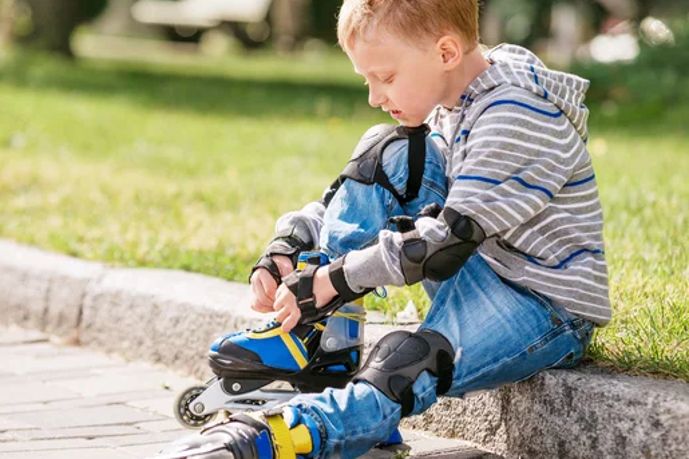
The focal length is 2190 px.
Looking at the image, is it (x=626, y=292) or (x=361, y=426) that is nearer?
(x=361, y=426)

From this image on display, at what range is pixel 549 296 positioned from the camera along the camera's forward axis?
193 inches

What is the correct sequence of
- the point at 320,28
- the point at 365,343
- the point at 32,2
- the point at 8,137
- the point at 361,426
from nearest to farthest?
the point at 361,426
the point at 365,343
the point at 8,137
the point at 32,2
the point at 320,28

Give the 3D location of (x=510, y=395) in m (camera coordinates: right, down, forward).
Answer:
(0.38, 0.38, 5.08)

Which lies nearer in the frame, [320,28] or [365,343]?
[365,343]

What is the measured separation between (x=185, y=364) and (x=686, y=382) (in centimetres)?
224

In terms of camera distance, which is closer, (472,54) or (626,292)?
(472,54)

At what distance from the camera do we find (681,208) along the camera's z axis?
888 cm

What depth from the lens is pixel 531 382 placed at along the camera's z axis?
16.2 feet

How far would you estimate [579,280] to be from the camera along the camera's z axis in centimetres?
492

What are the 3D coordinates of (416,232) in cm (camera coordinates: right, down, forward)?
(15, 1, 467)

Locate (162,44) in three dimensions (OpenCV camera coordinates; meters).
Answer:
(-3.45, -3.50, 41.46)

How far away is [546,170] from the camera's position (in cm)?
480

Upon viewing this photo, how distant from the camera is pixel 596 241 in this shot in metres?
5.01

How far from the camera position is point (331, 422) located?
14.8 ft

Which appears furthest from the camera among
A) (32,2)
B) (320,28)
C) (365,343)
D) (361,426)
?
(320,28)

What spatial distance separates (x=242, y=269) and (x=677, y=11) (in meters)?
17.2

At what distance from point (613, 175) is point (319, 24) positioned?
33.1 meters

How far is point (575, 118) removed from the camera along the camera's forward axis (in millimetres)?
5027

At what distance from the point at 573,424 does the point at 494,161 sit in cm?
60

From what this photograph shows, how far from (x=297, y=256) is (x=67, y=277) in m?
2.26

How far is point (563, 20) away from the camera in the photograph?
152 ft

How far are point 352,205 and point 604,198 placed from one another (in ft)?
15.2
